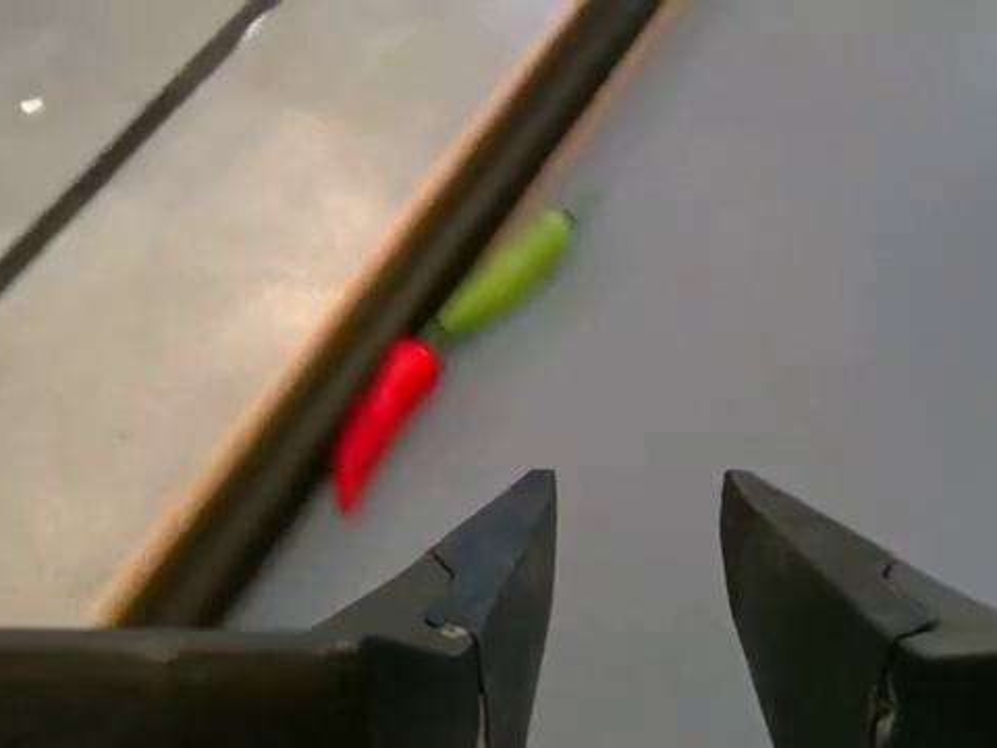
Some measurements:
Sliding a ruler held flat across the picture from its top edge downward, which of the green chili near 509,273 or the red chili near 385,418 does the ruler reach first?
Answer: the green chili
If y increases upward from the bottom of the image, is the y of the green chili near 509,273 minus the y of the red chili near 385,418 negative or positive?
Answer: positive
